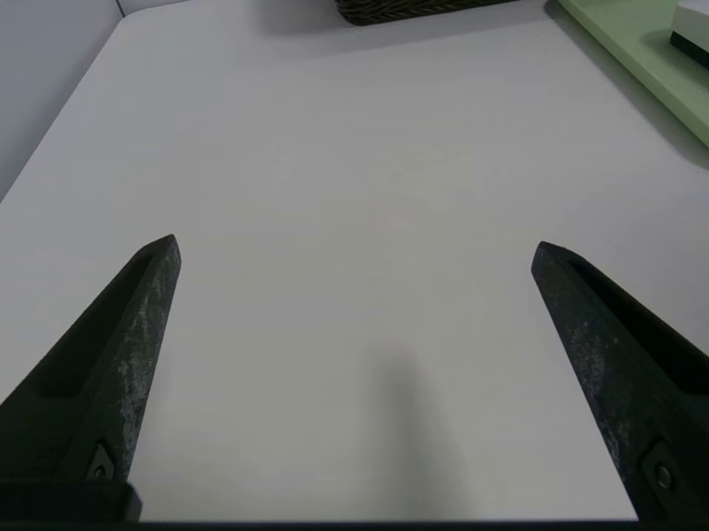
1. Find the depth of the point at column 519, row 188. [metres]
0.258 m
2. How much farther off is the point at column 469, row 467 than the point at column 551, row 285? [metres]
0.045 m
3. Find the depth of the point at column 110, row 96. [metres]
0.392 m
4. How far from the camera would you say the point at column 324, row 206 is? [metres]
0.265 m
5. How far does the point at column 344, row 386 lie from the point of view of this shot? [metres]
0.190 m
6. How far does the camera sit from the point at column 91, row 129? [metres]
0.358 m
